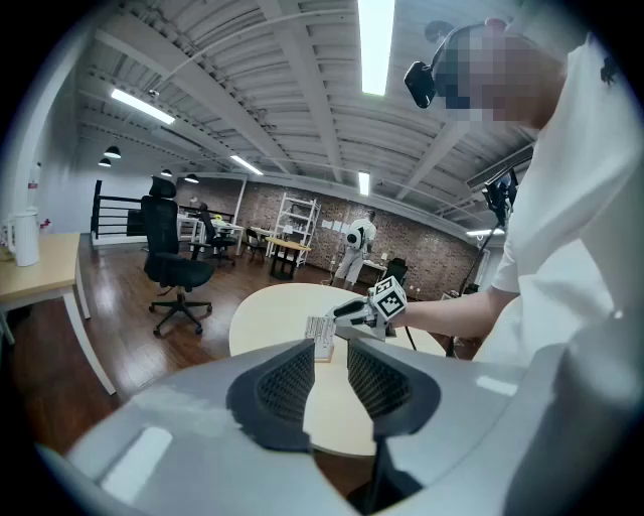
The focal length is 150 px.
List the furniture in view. Round table, office chairs, desks, shelving unit.
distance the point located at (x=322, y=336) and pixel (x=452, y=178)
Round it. Around 338 cm, point to point.
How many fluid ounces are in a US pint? There are 16 US fluid ounces in a US pint.
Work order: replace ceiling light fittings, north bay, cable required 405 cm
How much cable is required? The work order calls for 405 cm of cable.
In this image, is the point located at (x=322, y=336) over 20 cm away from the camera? yep
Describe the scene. A gripper with two dark jaws points toward a round, pale table in a large open office. A person in a white top reaches over the table from the right, near a device with a black-and-white marker on it. Behind them are office chairs, desks, a shelving unit and another person standing further back.
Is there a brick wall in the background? Yes, a brick wall runs along the back of the room.
